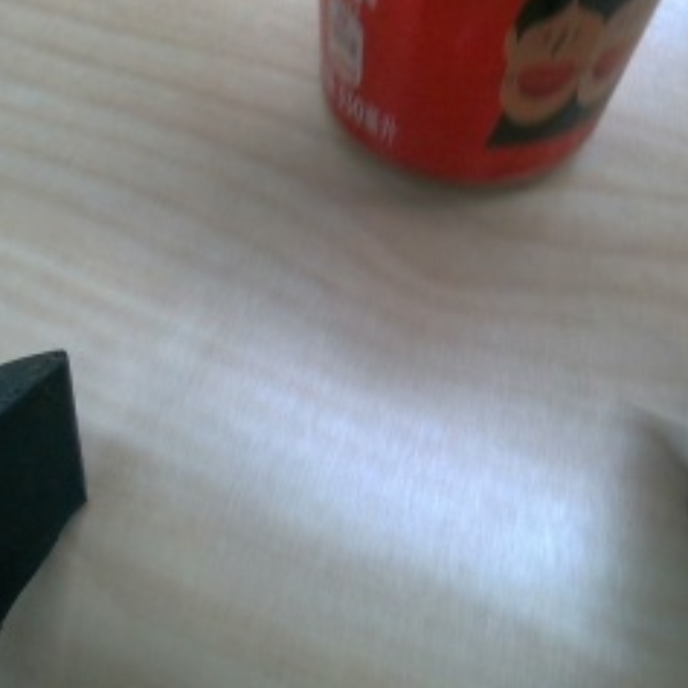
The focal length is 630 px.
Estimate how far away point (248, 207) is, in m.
0.12
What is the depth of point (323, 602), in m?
0.09
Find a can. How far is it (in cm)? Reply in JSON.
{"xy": [486, 79], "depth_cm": 9.7}
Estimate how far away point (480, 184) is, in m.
0.12
